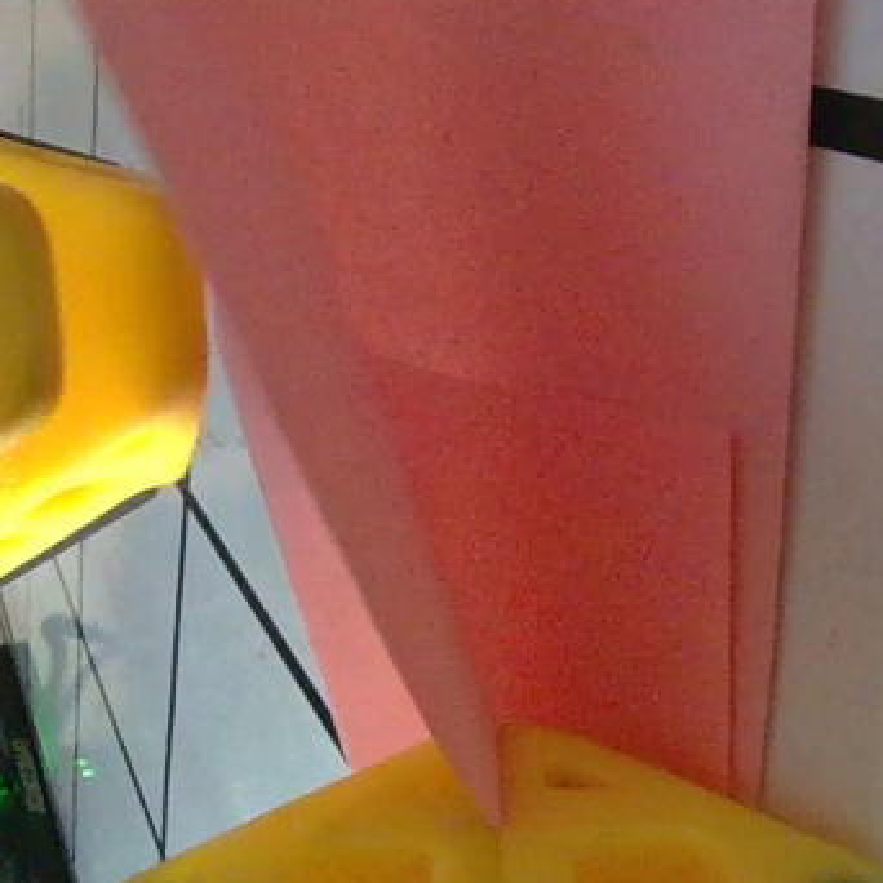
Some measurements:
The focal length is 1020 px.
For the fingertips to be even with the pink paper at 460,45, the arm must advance 20 mm.
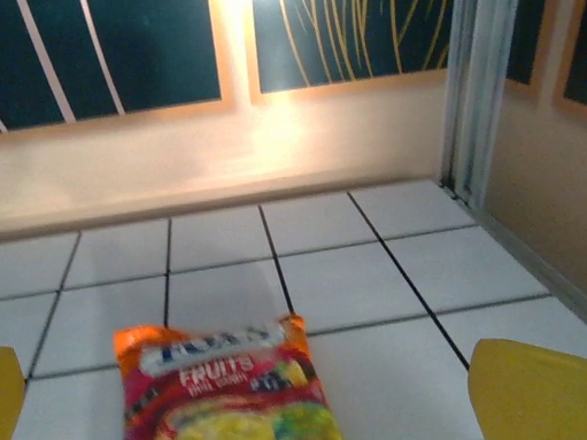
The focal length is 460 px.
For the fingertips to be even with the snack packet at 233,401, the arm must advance 109 mm.
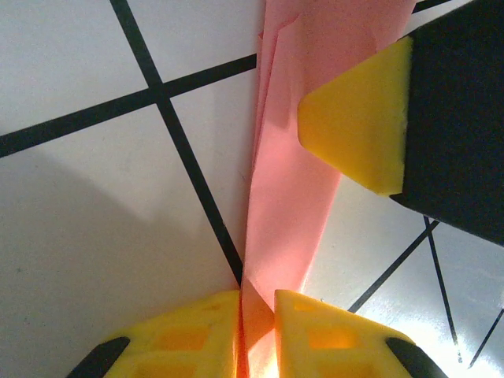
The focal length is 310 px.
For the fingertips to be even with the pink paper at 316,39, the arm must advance 48 mm.
